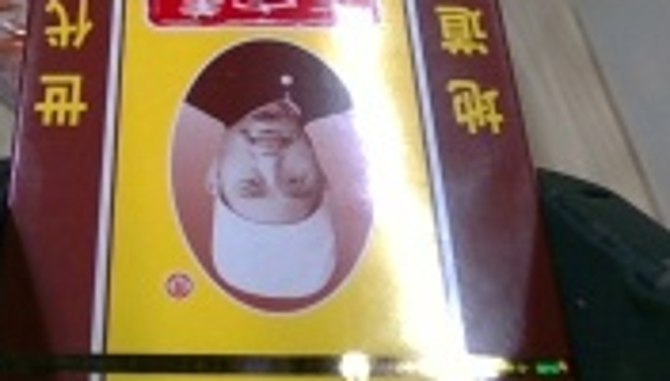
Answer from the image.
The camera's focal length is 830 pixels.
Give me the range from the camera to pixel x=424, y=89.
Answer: Its depth is about 9.2 centimetres.
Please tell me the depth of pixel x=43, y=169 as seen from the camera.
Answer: Depth: 8.1 centimetres.
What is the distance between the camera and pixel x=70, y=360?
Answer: Its depth is about 7.5 centimetres.
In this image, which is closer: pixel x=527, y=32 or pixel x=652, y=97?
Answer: Going with pixel x=652, y=97.
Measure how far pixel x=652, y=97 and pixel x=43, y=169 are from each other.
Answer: It comes to 14.1 centimetres.
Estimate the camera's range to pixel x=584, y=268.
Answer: Roughly 8.2 centimetres.
